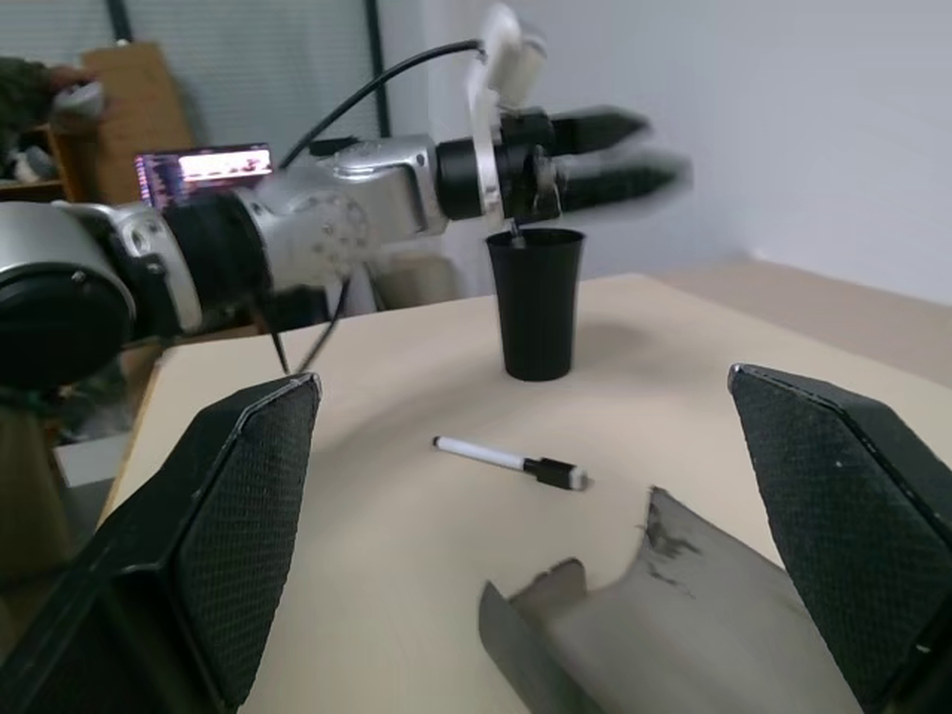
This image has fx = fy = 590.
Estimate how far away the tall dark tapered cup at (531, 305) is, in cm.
48.4
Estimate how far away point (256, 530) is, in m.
0.072
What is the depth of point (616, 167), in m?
0.342
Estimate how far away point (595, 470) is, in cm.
36.9
